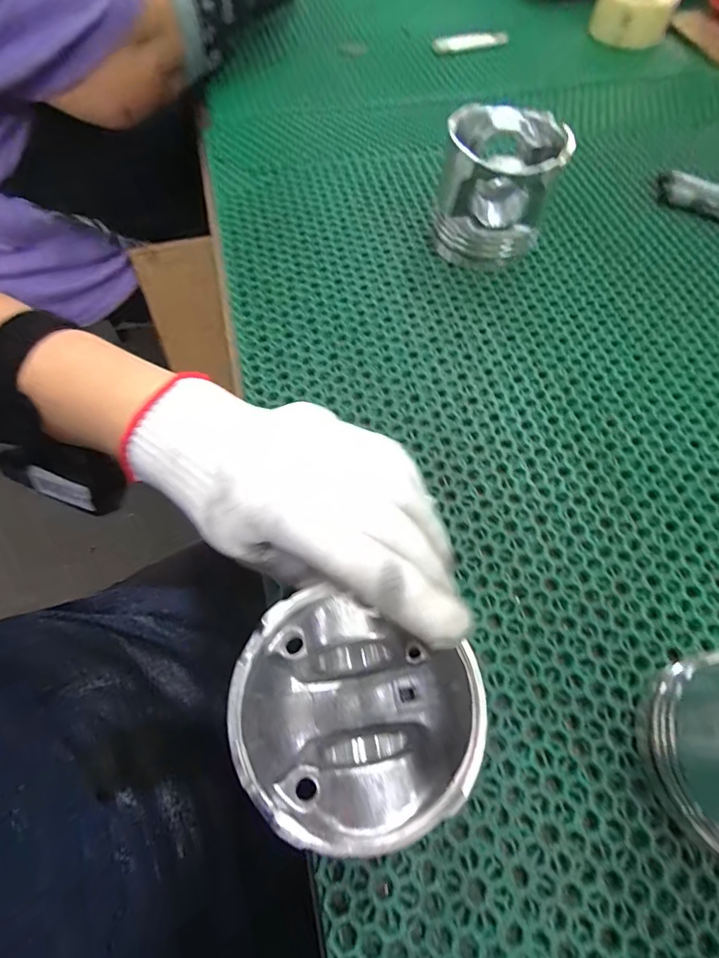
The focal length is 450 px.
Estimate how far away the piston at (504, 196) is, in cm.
38.5
